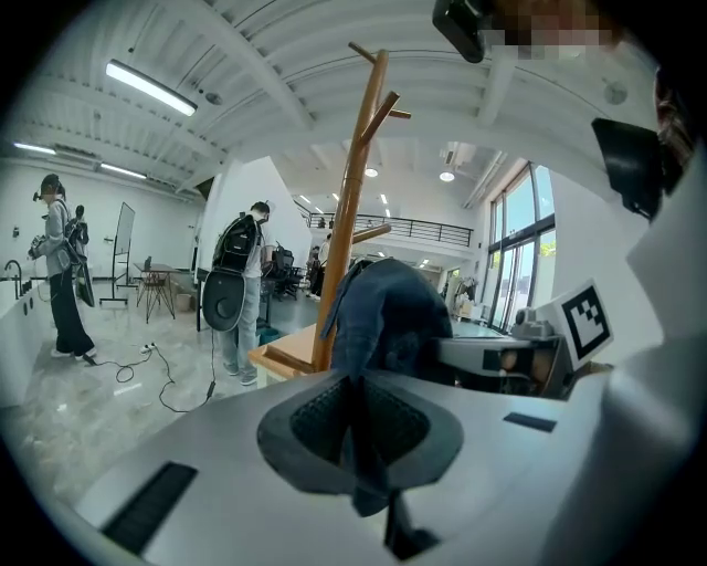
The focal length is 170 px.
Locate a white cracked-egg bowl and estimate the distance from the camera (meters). I don't see a white cracked-egg bowl.
